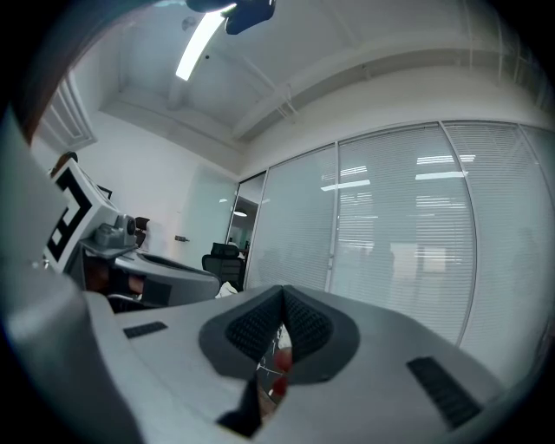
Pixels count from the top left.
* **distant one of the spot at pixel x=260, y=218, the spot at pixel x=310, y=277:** the spot at pixel x=260, y=218
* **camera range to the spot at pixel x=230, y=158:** 2.5 metres
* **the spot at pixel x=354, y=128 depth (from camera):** 1.1 metres
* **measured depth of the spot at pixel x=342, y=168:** 1.2 metres
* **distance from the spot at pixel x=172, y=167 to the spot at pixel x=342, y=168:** 2.6 metres
